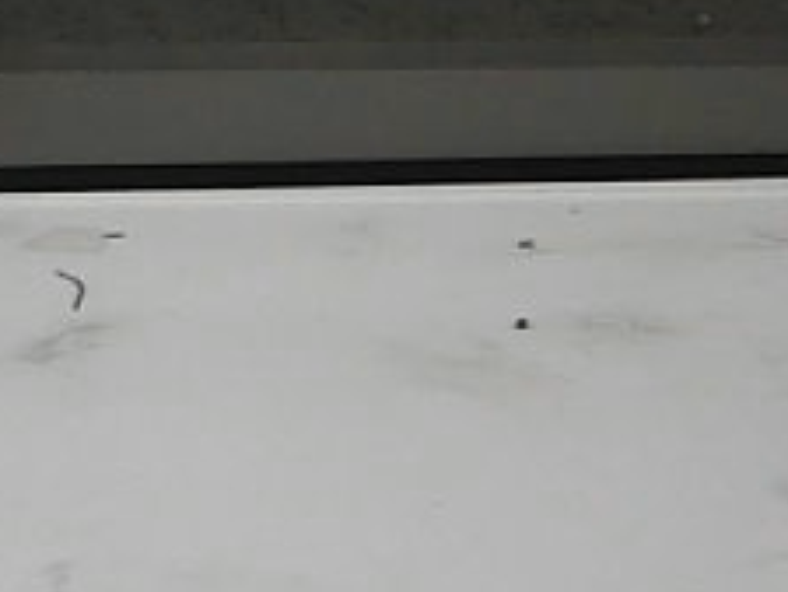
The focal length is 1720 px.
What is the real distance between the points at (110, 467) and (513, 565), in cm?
11.9
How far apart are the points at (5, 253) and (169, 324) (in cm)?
8.9
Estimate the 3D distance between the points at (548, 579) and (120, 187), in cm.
30.7
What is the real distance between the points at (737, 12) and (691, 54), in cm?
3.0
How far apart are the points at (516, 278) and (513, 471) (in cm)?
13.1
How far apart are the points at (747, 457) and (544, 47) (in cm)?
22.2
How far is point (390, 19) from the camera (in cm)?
62.8
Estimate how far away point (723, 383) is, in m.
0.512
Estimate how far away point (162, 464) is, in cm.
47.3
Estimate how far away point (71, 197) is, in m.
0.651
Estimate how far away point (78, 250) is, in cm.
61.3
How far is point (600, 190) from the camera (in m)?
0.655
